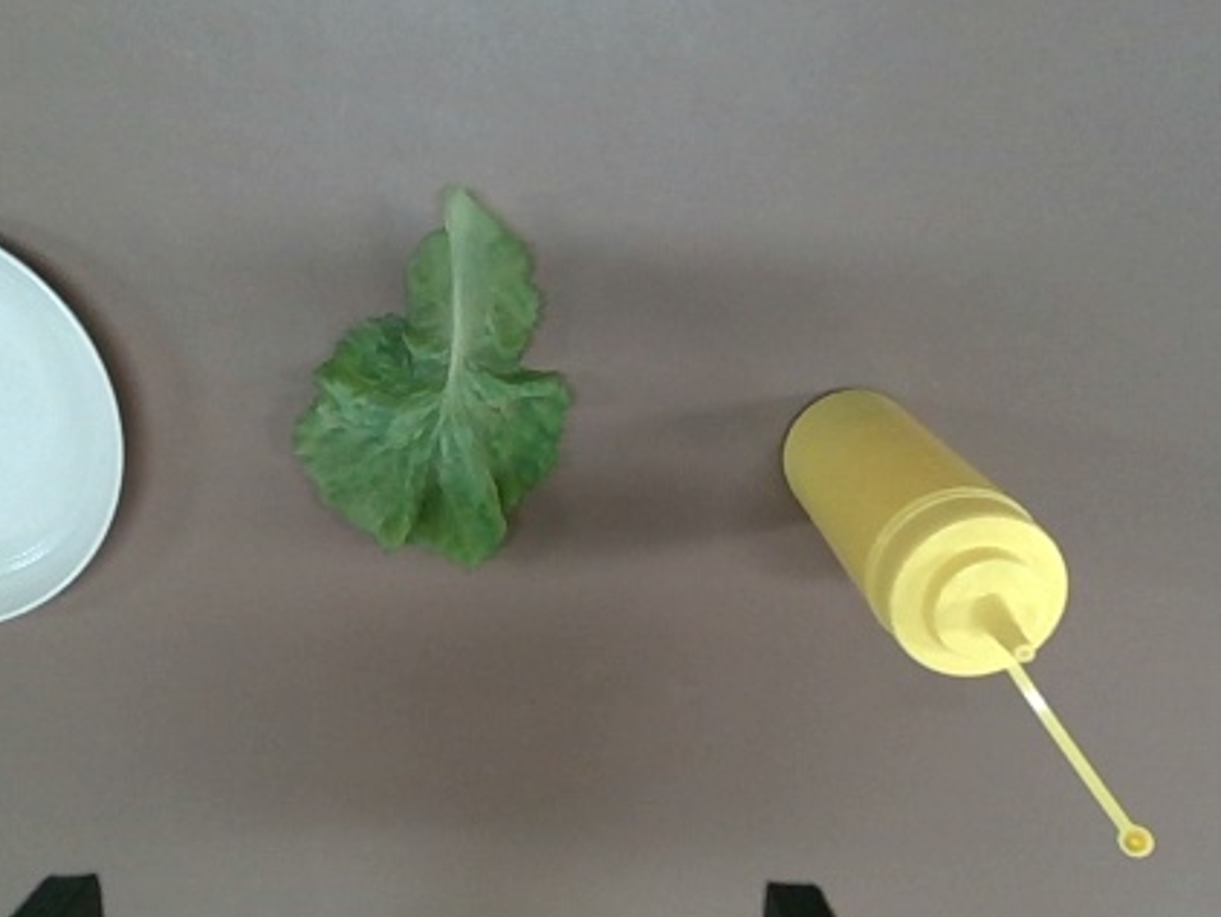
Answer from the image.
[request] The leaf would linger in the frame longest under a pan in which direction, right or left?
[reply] left
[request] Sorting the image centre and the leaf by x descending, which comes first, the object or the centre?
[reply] the centre
